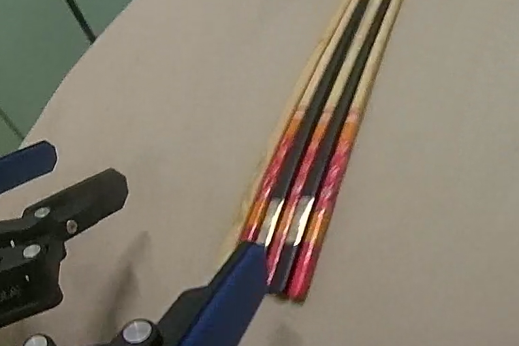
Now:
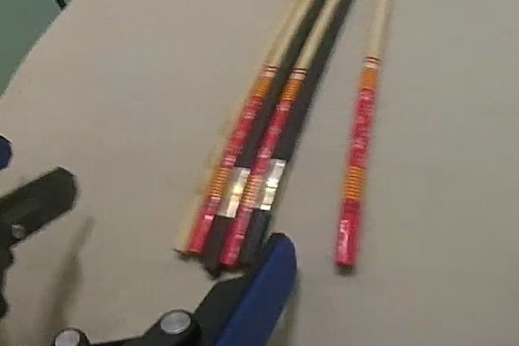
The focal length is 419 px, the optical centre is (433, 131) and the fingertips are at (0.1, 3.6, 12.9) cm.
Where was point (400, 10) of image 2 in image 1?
[421, 51]
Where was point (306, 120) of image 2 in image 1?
[335, 157]
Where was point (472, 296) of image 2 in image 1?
[487, 312]
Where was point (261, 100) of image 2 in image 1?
[292, 138]
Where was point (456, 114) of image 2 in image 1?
[474, 148]
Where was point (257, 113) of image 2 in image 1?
[288, 150]
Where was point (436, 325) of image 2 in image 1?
[452, 338]
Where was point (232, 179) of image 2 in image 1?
[268, 210]
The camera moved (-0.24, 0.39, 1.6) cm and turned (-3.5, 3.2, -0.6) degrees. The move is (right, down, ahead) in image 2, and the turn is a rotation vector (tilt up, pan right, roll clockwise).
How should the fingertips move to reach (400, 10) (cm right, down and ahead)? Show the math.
Same point in image 1: (421, 51)
Lens distortion: too large to triangulate
Depth ≈ 19.8 cm
Right of the camera ≈ -1.6 cm
Down from the camera ≈ -5.9 cm
From the fingertips = (right, down, depth) - fingertips = (-1.6, -5.9, 19.8) - (0.1, 3.6, 12.9) = (-1.7, -9.5, 6.9) cm
Between the fingers? no
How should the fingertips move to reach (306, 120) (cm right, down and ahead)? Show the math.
Same point in image 1: (335, 157)
Lens distortion: small
Corrected for the turn = (335, 157) rotated by (3.5, -3.2, 0.6) degrees = (310, 130)
Shift in y = 130 - 120 = 10 px
Pixels from centre = 130 - 131 = -1 px
Depth = (focal length · move down - pixels from centre · move ahead) / shift = (419 · 0.39 - (-1) · 1.6) / 10 = (163.41 - (-1.6)) / 10 = 165.01 / 10 = 16.5 cm
Right of the camera ≈ -5.2 cm
Down from the camera ≈ -0.4 cm
From the fingertips = (right, down, depth) - fingertips = (-5.2, -0.4, 16.5) - (0.1, 3.6, 12.9) = (-5.3, -4.0, 3.6) cm
Between the fingers? no
